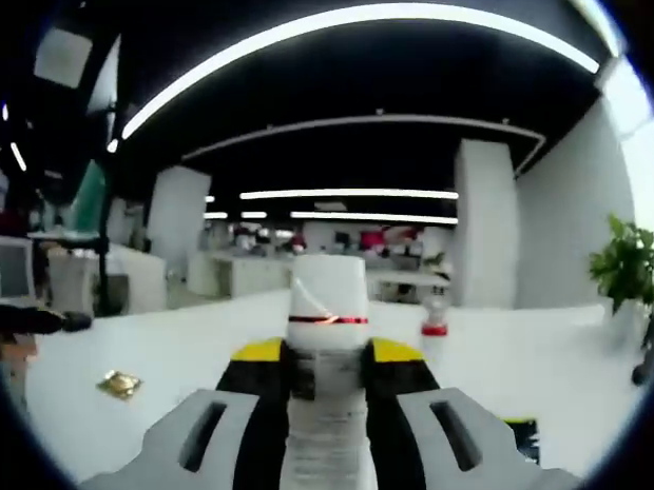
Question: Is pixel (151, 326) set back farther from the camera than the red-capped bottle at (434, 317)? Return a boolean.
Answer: true

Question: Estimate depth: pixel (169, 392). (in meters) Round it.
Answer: The camera is 0.20 meters from pixel (169, 392).

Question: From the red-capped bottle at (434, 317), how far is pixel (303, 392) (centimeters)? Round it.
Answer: Roughly 22 centimeters in a straight line.

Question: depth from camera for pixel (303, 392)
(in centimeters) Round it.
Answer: Roughly 9 centimeters.

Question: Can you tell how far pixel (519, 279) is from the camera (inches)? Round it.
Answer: 100 inches.

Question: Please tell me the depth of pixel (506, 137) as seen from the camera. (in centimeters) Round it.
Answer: About 199 centimeters from the camera.

